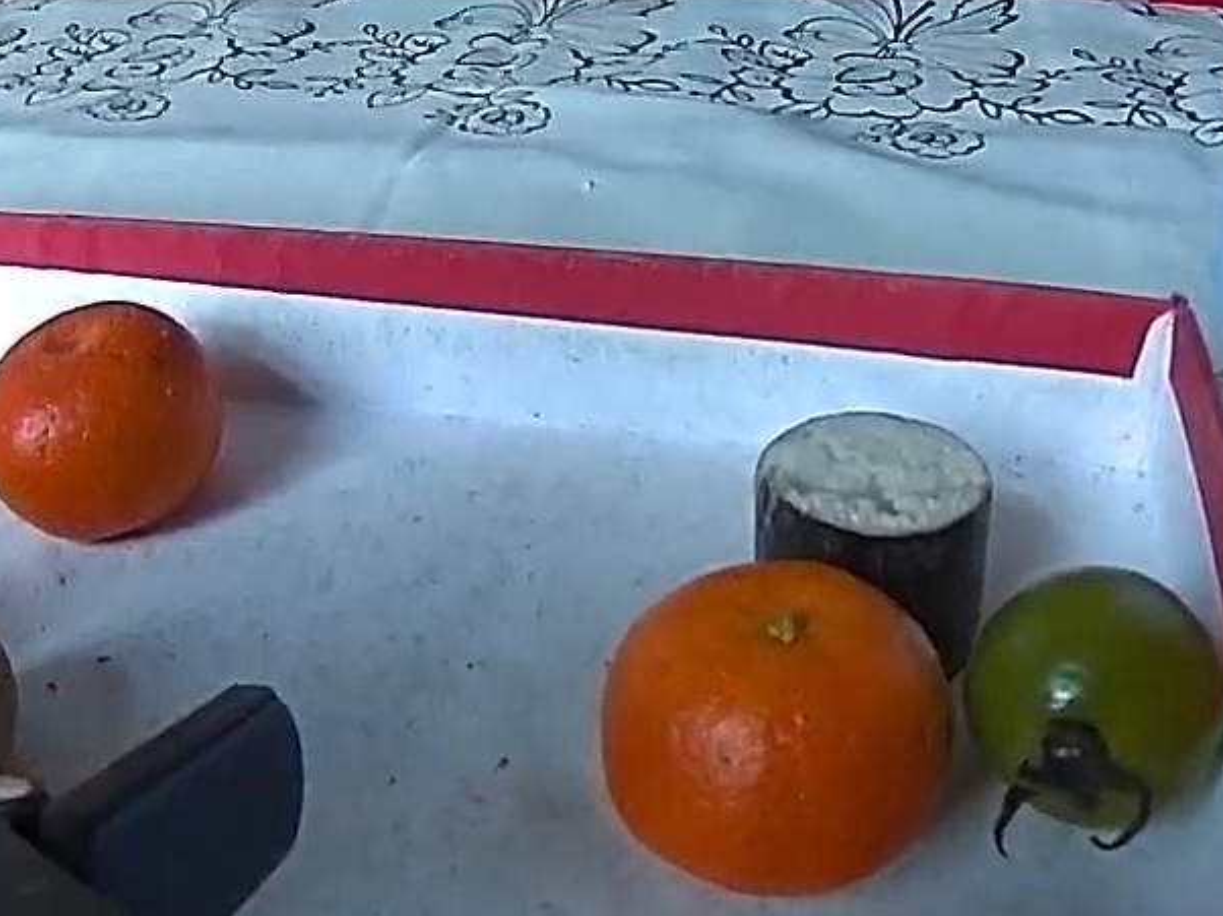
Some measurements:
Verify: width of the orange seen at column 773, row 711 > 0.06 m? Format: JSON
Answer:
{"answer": false}
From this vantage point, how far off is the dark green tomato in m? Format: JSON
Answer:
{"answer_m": 0.179}
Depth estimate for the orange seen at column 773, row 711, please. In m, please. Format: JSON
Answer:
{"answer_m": 0.170}
